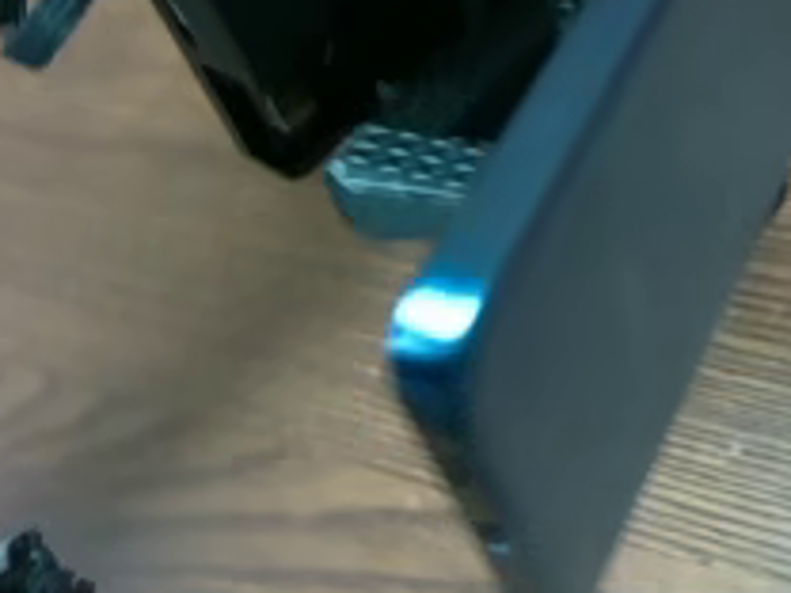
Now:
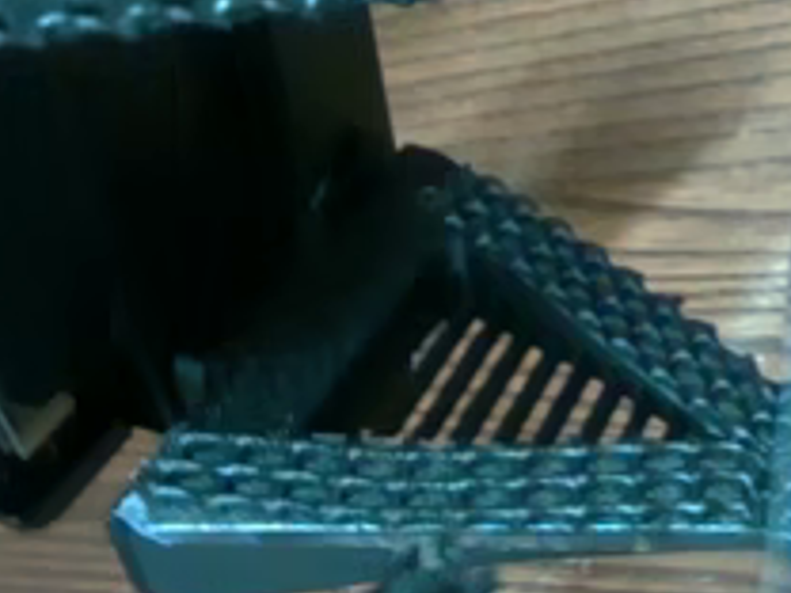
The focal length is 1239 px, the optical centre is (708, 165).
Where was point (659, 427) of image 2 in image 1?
hidden
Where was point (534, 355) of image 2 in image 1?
hidden
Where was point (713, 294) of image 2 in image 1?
out of view
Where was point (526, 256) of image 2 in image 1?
hidden
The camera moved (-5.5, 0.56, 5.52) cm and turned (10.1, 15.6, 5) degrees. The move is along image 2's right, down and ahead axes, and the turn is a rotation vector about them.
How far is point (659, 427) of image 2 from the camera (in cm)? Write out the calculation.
Match in image 1: hidden, so can't triangulate
Estimated depth: about 15.3 cm
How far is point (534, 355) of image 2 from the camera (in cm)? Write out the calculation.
Match in image 1: hidden, so can't triangulate
Estimated depth: about 15.9 cm
